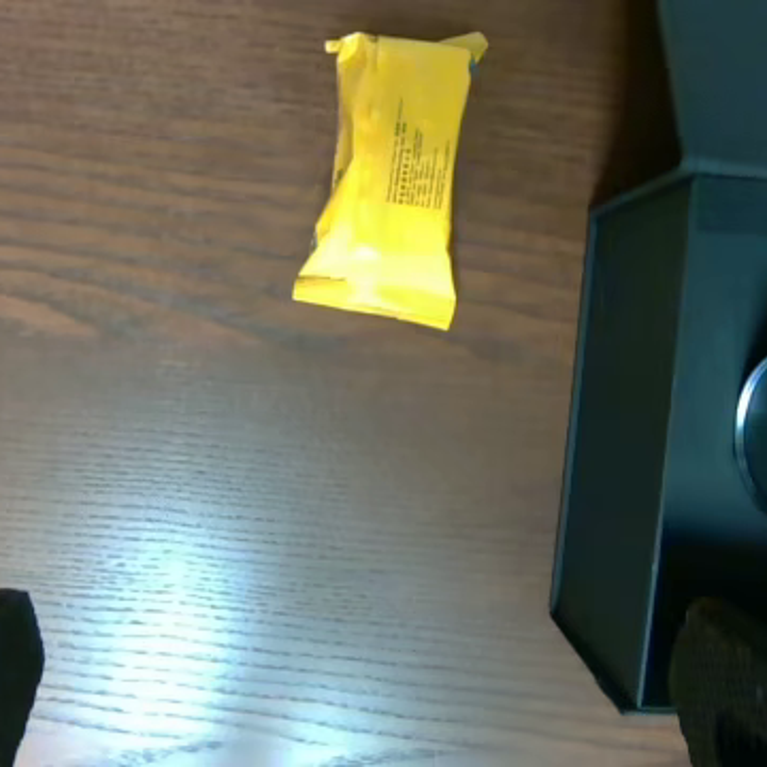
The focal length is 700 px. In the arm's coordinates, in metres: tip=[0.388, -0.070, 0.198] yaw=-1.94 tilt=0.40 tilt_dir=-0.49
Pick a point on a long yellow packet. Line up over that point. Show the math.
Long yellow packet: pixel (378, 267)
Where the gripper would land: (325, 432)
Gap right in the image ≈ 0.019 m
Gap up in the image ≈ 0.070 m
Image right, in the arm's axes = (cos(yaw), sin(yaw)) = (cos(-1.94), sin(-1.94)) = (-0.361, -0.933)
Image up, in the arm's axes = (-sin(yaw), cos(yaw)) = (0.933, -0.361)
Move = gap right × image right + gap up × image up = 0.019 × (-0.361, -0.933) + 0.070 × (0.933, -0.361) = (0.058, -0.043) m
New position = tip + move = (0.388, -0.070) + (0.058, -0.043) = (0.446, -0.113) m
Distance to move = √(0.058² + (-0.043)²) = 0.072 m
Lined up already (within 0.02 m)? 0.072 ≥ 0.02, so no
